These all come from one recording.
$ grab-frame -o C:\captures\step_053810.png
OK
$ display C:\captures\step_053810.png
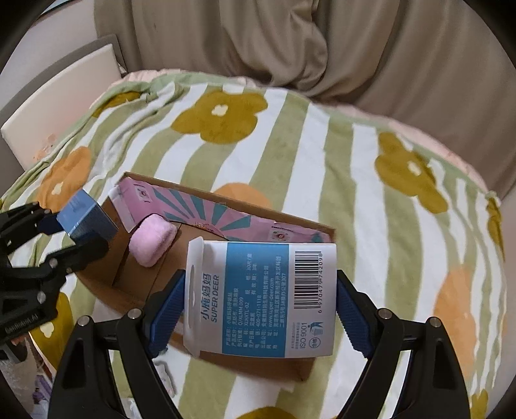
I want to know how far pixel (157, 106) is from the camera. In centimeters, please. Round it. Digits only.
45
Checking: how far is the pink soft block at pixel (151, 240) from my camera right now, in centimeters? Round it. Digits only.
25
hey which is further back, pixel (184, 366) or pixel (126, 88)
pixel (126, 88)
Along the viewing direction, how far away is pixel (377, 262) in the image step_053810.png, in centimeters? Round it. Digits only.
26
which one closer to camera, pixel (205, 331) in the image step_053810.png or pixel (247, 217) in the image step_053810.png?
pixel (205, 331) in the image step_053810.png
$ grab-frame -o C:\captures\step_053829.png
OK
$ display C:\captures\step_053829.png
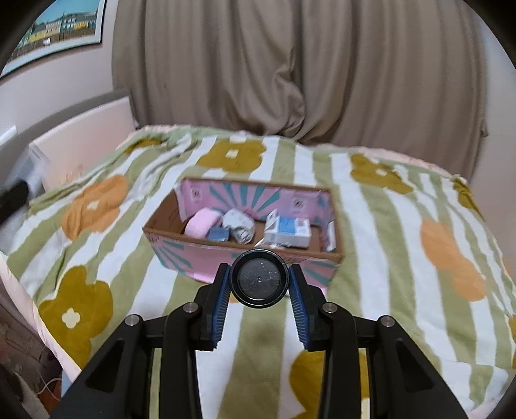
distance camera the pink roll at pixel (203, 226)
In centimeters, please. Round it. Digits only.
38
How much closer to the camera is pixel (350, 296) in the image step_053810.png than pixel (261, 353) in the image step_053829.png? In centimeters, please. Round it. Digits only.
16
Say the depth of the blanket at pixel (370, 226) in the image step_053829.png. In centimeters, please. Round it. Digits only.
42
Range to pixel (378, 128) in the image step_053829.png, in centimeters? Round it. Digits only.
73
